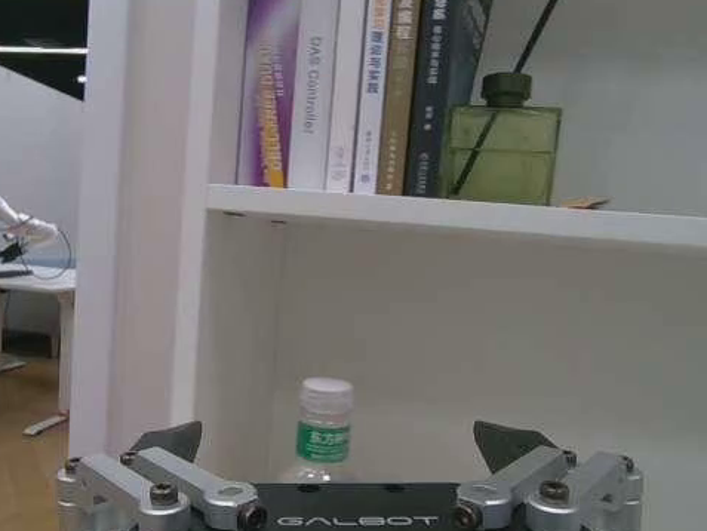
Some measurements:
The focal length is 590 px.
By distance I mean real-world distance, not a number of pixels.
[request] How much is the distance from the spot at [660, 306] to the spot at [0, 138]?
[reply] About 455.9 cm
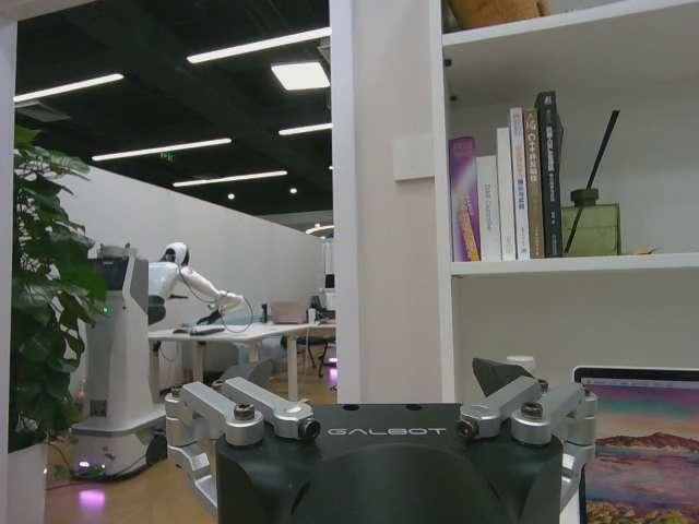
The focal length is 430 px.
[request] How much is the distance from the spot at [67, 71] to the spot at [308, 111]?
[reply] About 294.6 cm
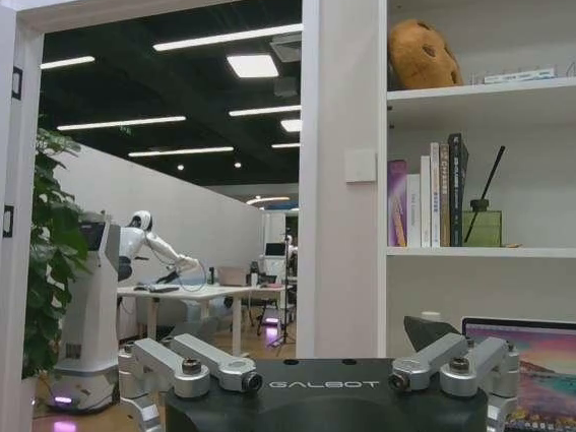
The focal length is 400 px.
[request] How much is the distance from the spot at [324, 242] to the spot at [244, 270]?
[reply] About 380.9 cm
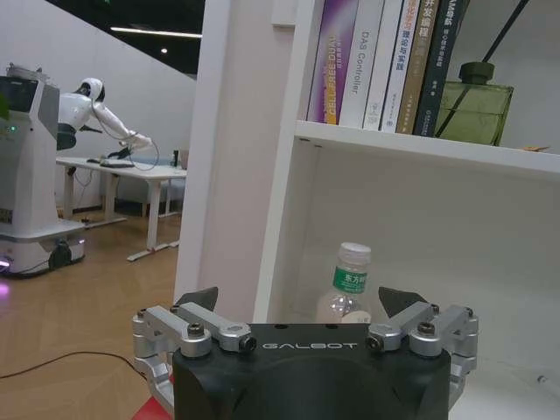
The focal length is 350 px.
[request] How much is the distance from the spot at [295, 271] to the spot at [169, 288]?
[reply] About 202.1 cm
